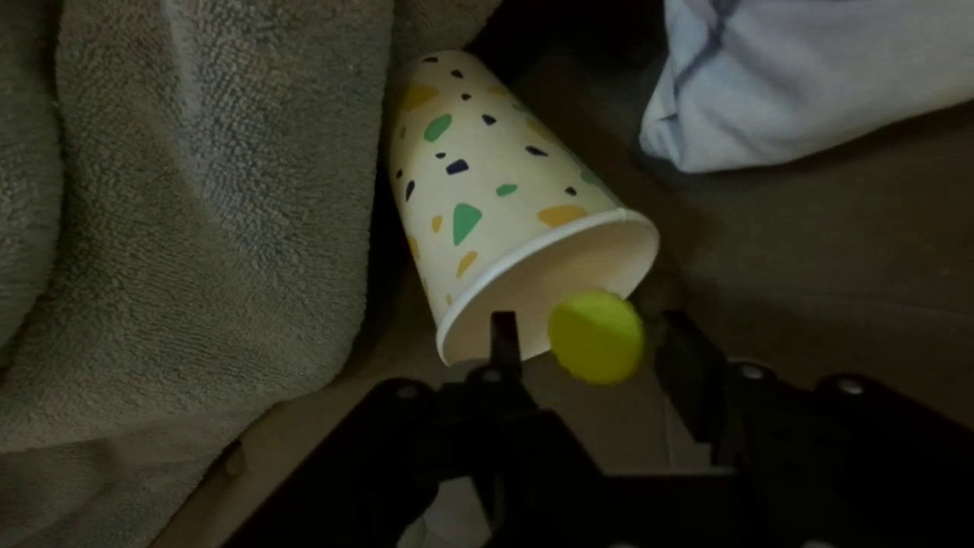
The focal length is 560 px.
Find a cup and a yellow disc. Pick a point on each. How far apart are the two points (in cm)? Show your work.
Cup: at (526, 237), depth ~ 16.8 cm
Yellow disc: at (606, 364), depth ~ 16.7 cm
Offset in the image plane ~ 4.5 cm
Depth offset = 16.8 - 16.7 = 0.1 cm
Total distance = sqrt(offset in the image plane**2 + depth offset**2) = sqrt(4.5**2 + 0.1**2) = 4.5 cm
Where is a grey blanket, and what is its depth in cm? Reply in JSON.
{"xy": [191, 107], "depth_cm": 16.1}
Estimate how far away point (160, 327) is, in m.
0.186
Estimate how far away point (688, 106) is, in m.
0.190
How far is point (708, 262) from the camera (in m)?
0.228
